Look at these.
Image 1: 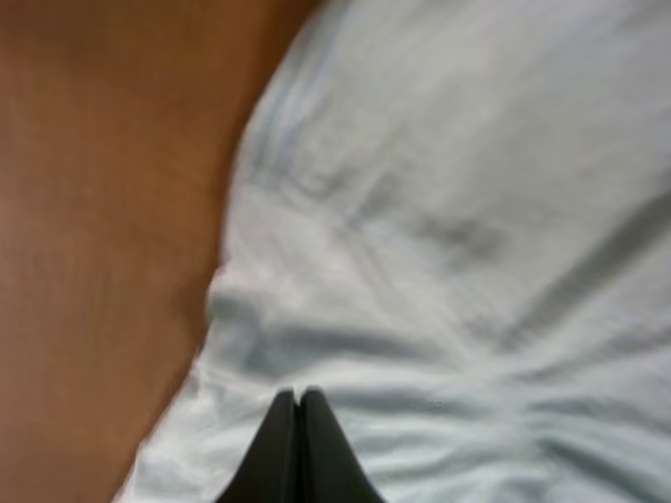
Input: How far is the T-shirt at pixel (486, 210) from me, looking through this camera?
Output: 180mm
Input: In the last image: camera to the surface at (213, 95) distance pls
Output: 146mm
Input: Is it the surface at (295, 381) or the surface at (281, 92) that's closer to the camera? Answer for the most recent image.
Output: the surface at (281, 92)
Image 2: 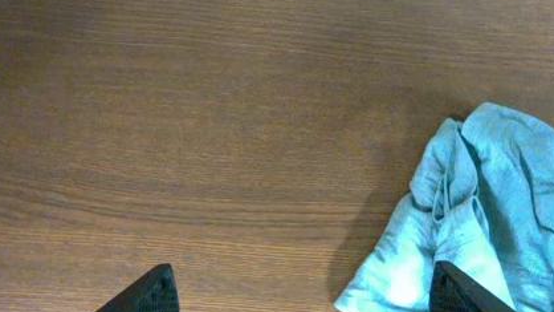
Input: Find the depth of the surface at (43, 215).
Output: 376mm
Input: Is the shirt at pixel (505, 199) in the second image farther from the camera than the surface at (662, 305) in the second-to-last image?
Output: yes
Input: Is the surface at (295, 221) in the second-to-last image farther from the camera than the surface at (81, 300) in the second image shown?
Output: no
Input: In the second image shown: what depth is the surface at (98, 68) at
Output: 410mm
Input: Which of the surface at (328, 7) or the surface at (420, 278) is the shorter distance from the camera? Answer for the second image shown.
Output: the surface at (420, 278)
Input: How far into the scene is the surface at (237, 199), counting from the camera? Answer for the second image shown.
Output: 375mm
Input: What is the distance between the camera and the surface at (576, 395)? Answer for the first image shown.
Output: 223mm
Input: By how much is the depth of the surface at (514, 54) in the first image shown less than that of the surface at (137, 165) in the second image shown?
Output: 218mm
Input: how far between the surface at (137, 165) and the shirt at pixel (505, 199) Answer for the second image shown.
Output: 320mm
